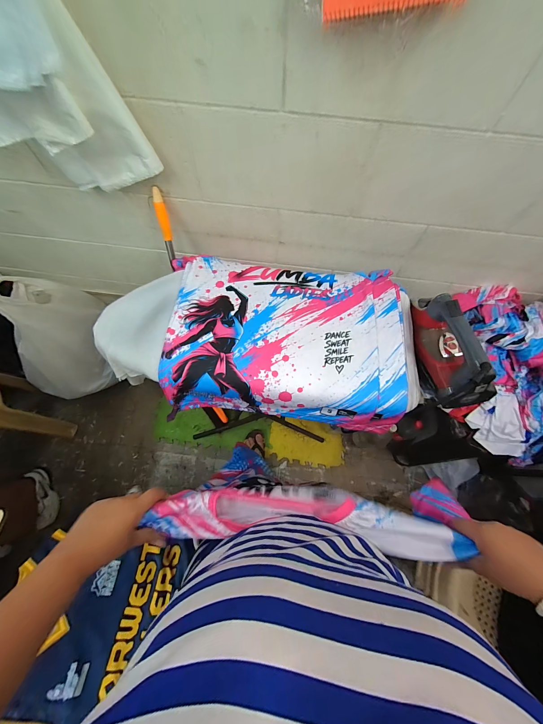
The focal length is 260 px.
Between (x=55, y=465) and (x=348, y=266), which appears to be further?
(x=55, y=465)

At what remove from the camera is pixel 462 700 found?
148 mm

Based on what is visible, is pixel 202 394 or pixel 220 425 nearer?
pixel 202 394

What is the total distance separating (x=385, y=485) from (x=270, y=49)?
1400mm

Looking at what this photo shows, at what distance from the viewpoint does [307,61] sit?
1.474 feet

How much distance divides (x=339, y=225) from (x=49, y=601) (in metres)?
0.896

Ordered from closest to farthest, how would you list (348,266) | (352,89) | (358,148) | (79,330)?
(352,89), (358,148), (348,266), (79,330)

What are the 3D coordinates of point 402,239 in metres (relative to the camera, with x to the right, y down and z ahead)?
(0.375, -0.351, 0.750)

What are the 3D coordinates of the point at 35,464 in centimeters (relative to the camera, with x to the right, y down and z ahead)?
(-114.0, 49.7, 126.2)

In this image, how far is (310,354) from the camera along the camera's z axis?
0.595 m

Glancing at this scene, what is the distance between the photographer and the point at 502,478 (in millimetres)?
1162

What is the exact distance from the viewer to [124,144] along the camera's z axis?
1.865 ft

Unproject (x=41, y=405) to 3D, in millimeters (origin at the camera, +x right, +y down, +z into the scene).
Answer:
(-1159, 219, 1321)

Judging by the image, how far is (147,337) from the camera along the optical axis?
0.672m

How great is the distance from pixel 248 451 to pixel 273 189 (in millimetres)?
821

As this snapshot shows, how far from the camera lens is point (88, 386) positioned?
3.804 ft

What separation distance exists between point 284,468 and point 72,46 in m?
1.331

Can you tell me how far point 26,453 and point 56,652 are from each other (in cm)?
103.8

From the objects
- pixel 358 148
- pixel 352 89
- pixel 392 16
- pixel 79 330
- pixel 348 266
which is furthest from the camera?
pixel 79 330

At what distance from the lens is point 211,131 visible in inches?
22.85

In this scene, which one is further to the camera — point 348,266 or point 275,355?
point 348,266

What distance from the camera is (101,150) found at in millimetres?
592

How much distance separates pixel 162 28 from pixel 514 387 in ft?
3.868
